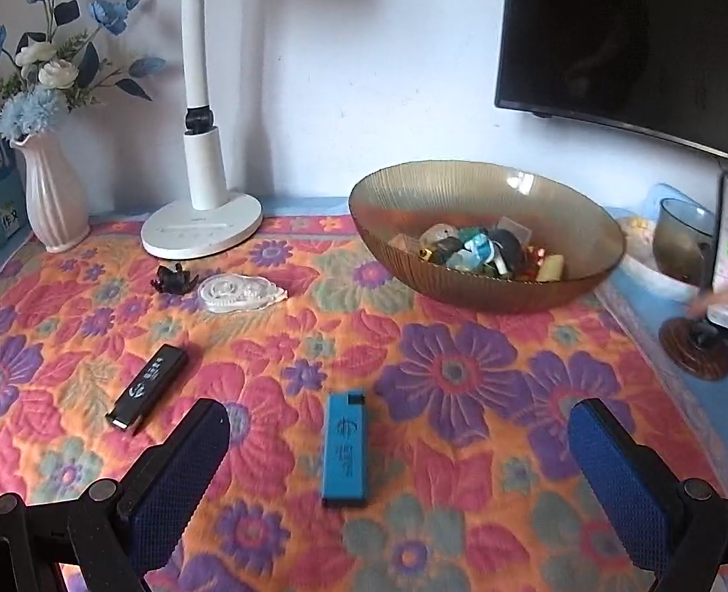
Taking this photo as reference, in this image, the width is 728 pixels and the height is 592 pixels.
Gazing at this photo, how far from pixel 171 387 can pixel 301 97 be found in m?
0.407

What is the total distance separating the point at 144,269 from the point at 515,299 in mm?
377

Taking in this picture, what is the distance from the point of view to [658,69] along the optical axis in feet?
1.203

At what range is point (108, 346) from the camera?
0.304 m

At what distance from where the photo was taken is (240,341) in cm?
31.7

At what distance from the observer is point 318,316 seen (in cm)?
34.3

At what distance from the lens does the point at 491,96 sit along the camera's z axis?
49.8 cm

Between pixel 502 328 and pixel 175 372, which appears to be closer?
pixel 175 372

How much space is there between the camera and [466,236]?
0.423 meters

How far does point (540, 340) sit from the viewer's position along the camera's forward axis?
314mm

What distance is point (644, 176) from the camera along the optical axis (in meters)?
0.545

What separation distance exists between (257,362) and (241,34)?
42.7 cm

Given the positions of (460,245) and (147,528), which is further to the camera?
(460,245)

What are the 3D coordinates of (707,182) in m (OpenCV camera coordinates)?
(0.652, -0.214, 0.544)

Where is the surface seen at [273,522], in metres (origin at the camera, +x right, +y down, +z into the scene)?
(-0.051, 0.124, 0.194)

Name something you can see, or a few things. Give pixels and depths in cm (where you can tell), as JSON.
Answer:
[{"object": "blue lighter", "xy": [345, 449], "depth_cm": 22.4}, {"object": "floral cloth", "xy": [457, 366], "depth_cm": 29.4}, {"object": "amber glass bowl", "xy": [487, 241]}]

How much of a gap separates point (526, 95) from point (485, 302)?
0.911 ft

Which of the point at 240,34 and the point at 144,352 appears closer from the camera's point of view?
the point at 144,352
